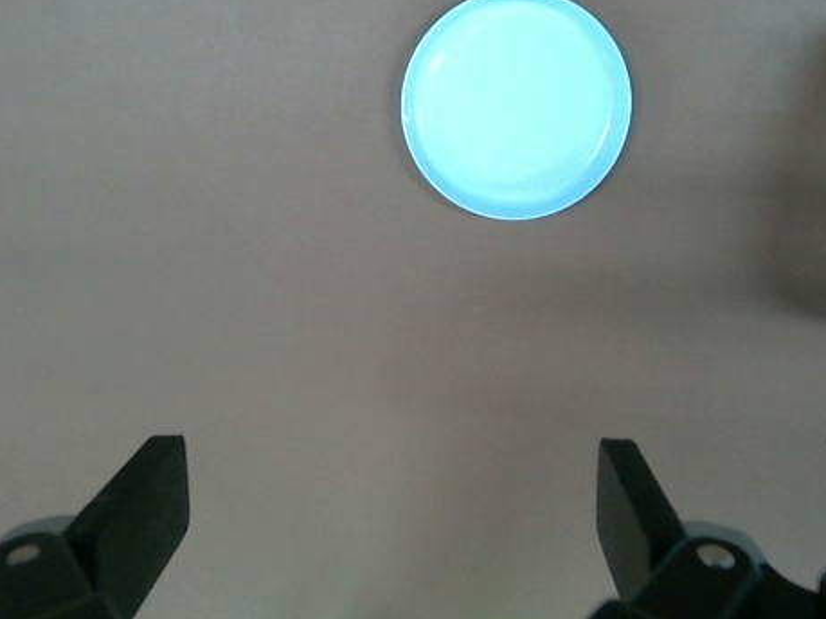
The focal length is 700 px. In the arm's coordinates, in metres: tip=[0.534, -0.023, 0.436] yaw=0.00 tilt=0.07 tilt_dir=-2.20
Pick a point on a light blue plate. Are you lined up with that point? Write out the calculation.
Light blue plate: at (515, 89)
Where the gripper would land: (445, 212)
Error right in the picture ≈ 0.060 m
Error up in the picture ≈ 0.103 m
Picture right, in the arm's axes = (cos(yaw), sin(yaw)) = (cos(0.00), sin(0.00)) = (1.000, 0.000)
Picture up, in the arm's axes = (-sin(yaw), cos(yaw)) = (0.000, 1.000)
Move = error right * picture right + error up * picture up = 0.060 * (1.000, 0.000) + 0.103 * (0.000, 1.000) = (0.060, 0.103) m
Goal = tip + move = (0.534, -0.023) + (0.060, 0.103) = (0.594, 0.080) m
Distance to move = sqrt(0.060^2 + 0.103^2) = 0.119 m
Lined up (within 0.02 m)? 0.119 >= 0.02, so no
